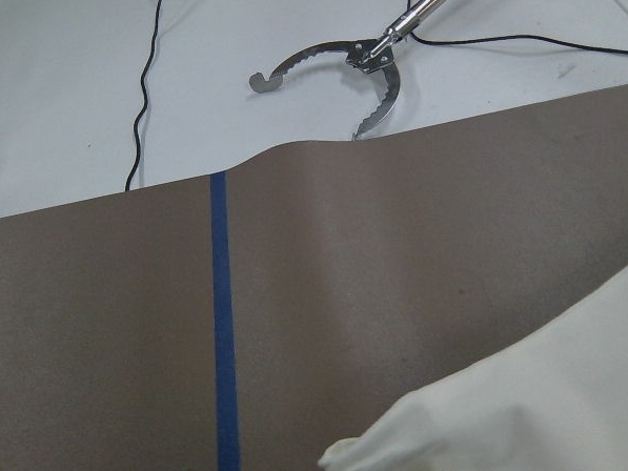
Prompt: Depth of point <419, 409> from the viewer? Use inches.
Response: Somewhere near 7.5in.

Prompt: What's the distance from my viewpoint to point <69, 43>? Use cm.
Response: Around 63.7cm.

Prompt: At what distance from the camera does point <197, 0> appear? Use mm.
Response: It's roughly 647mm from the lens.

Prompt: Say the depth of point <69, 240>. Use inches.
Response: I'd estimate 11.9in.

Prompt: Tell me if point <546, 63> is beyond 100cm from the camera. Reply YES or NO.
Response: NO

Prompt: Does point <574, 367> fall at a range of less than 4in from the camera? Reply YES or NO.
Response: NO

